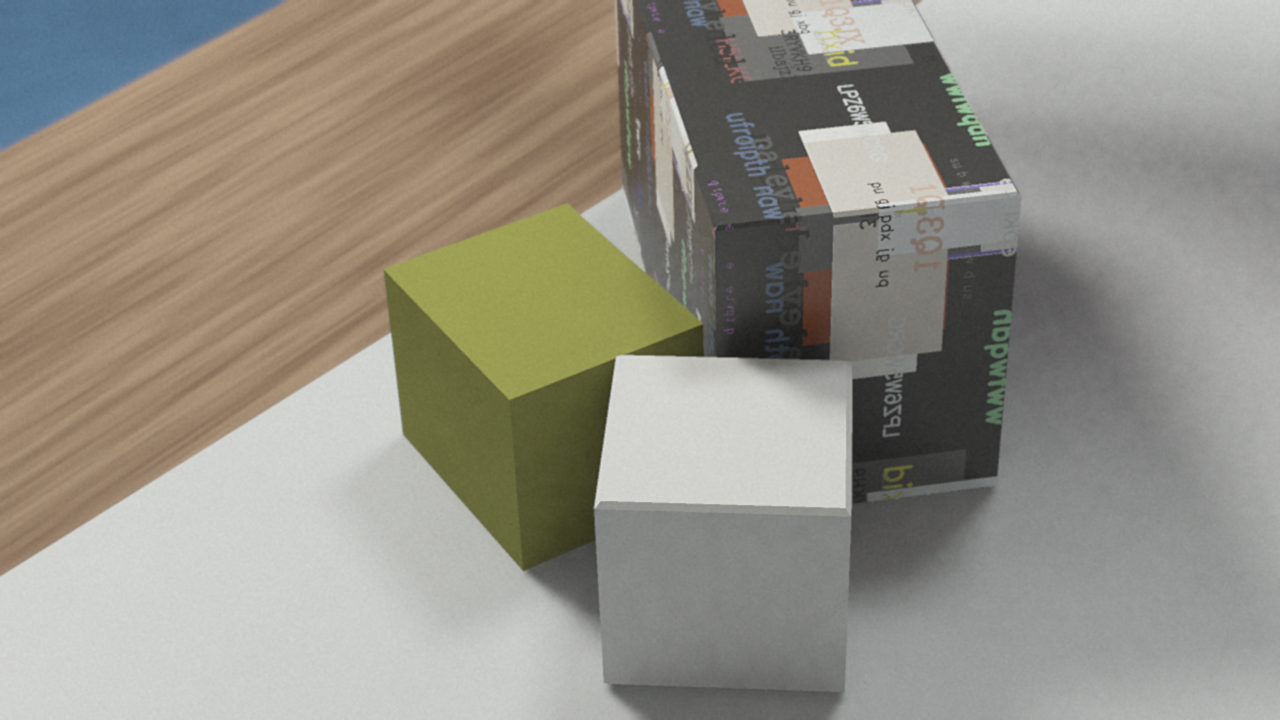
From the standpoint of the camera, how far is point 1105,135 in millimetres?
618

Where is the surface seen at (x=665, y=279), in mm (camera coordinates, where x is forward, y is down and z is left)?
(533, -19, -6)

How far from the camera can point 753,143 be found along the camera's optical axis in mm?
472

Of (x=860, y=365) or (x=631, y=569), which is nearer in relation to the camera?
(x=631, y=569)

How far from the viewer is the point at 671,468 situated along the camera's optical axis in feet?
1.42

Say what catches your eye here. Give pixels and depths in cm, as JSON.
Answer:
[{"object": "box", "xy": [829, 214], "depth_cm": 45.0}, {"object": "cube", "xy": [726, 523], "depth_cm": 42.6}]

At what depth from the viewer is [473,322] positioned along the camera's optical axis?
1.564ft

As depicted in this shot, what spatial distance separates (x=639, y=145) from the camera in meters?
0.55

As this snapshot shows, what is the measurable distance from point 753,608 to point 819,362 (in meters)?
0.05

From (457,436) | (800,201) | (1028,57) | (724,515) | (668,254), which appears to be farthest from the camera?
(1028,57)

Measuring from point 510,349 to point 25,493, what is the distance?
12.4 centimetres

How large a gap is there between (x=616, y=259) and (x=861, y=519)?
7.8 cm

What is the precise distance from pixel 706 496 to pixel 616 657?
0.04 meters

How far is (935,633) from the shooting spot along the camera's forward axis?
18.27 inches

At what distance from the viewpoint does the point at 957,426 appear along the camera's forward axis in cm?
48.8

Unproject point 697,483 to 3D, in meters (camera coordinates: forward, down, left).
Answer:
(0.430, 0.023, -0.011)

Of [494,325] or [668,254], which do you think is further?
[668,254]

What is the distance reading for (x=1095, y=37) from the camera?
66.2 centimetres
